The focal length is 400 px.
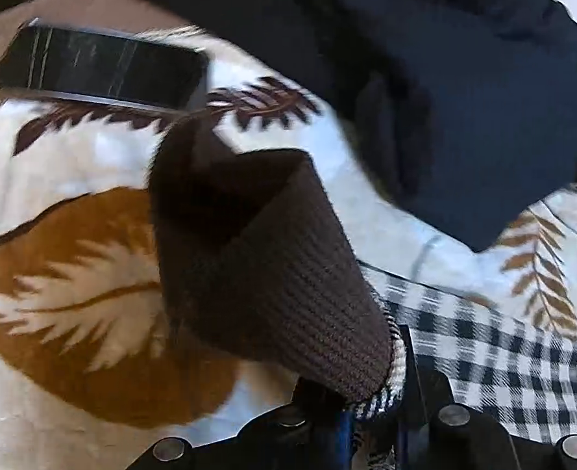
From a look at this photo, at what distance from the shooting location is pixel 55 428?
13.7 centimetres

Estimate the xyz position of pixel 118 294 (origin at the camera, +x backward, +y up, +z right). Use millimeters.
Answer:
(-176, -27, -81)

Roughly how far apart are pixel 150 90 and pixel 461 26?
236 mm

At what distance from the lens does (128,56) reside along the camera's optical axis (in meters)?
0.258

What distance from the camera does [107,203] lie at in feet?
0.642

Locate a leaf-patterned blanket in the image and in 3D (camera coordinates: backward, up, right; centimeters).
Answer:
[52, 318], at (-16.0, -3.7, -11.2)

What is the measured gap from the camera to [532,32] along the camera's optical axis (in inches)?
10.60

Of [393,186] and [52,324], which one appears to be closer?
[52,324]

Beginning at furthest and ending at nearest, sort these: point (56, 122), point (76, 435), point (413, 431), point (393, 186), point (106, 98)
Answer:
point (393, 186) > point (106, 98) > point (56, 122) > point (76, 435) > point (413, 431)

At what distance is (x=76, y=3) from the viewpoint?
0.268 metres

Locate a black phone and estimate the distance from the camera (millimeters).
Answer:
[104, 68], 244 millimeters

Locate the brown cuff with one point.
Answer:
[273,279]

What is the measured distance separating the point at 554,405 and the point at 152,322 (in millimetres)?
288

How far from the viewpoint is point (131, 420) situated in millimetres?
151

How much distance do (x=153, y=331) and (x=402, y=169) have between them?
189mm

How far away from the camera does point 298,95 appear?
0.315 metres

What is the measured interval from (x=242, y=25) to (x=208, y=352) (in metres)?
0.270

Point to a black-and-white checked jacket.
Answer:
(533, 370)

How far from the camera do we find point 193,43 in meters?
0.296

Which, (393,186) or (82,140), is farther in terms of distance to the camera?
(393,186)

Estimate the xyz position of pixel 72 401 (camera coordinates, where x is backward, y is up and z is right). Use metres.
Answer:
(-0.146, -0.070, -0.098)
